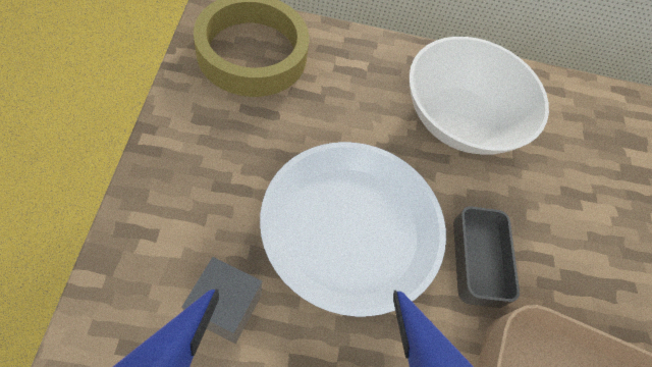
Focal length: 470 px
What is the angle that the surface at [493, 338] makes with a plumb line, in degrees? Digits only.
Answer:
0
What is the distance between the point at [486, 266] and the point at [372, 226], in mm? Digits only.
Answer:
89
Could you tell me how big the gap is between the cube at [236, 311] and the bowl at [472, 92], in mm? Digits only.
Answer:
173
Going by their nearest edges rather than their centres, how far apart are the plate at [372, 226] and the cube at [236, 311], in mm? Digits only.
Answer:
14
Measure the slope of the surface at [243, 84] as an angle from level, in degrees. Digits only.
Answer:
90
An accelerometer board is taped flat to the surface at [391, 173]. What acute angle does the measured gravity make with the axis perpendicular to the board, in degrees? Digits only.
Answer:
45
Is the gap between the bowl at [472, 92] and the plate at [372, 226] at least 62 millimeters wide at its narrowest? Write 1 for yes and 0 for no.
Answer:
0
